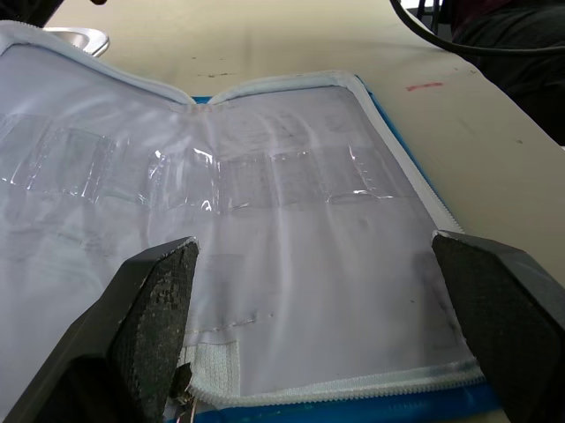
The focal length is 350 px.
Estimate the camera's range to the spot at (326, 16).
1) 0.550 meters
2) 0.282 meters
=> 2
camera to the spot at (81, 299) distance pls
1) 0.088 meters
2) 0.192 meters
=> 1
Checking: how far is the spot at (489, 325) from my camera right now?
1) 0.019 meters
2) 0.071 meters
3) 0.010 meters
4) 0.037 meters
=> 2
Is the spot at (172, 337) nearer the camera than the spot at (451, 66), or is it the reverse?
1) the spot at (451, 66)
2) the spot at (172, 337)
=> 2
is the spot at (26, 256) behind the spot at (176, 111) depth-wise
1) No
2) Yes
=> 1
